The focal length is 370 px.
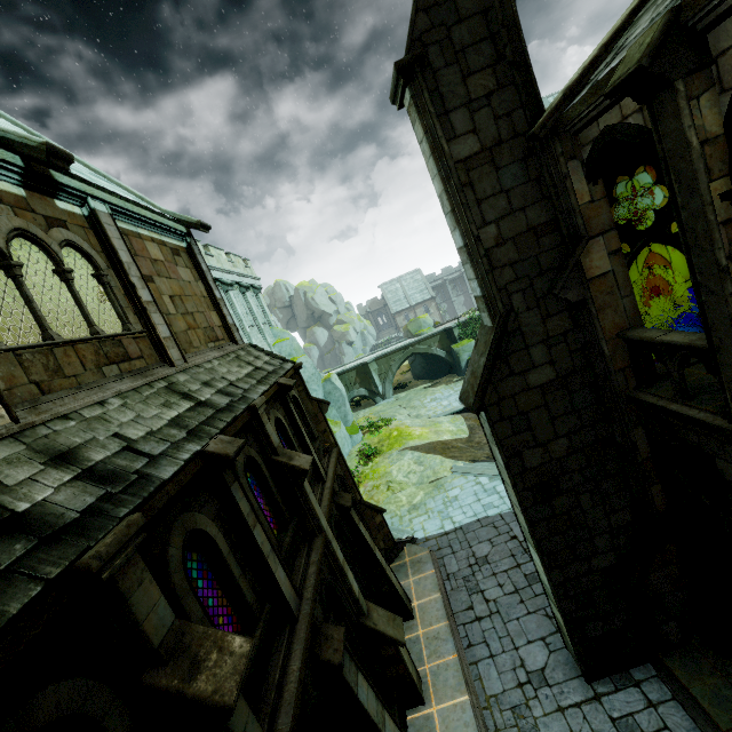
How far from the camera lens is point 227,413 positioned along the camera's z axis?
725 centimetres

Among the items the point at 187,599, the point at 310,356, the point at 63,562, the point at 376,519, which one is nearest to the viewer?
the point at 63,562

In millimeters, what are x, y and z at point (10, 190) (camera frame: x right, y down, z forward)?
(-5723, -2829, 5898)

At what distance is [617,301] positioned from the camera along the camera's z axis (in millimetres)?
7168

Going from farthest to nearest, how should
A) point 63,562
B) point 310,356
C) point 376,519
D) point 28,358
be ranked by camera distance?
point 310,356
point 376,519
point 28,358
point 63,562

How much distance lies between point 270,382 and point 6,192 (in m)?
6.26

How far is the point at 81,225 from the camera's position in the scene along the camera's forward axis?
7.23 m

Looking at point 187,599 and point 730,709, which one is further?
point 730,709

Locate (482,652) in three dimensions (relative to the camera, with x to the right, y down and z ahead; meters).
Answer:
(3.35, 8.27, 10.57)

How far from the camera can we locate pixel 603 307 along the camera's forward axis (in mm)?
7184

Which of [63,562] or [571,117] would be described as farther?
[571,117]

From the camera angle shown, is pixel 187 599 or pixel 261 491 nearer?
pixel 187 599

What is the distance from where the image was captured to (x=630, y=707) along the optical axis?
321 inches

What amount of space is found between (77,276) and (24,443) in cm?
1036

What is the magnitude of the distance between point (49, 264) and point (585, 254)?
31.5ft

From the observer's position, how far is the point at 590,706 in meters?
8.46

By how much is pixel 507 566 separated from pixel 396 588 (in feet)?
13.7

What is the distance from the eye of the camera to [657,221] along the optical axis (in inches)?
297

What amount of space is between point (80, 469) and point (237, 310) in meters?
18.7

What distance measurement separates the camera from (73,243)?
6.79 m

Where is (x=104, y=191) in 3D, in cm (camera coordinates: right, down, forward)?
(-571, -381, 800)

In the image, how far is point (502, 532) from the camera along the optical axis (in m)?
14.6

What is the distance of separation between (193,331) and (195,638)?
773cm
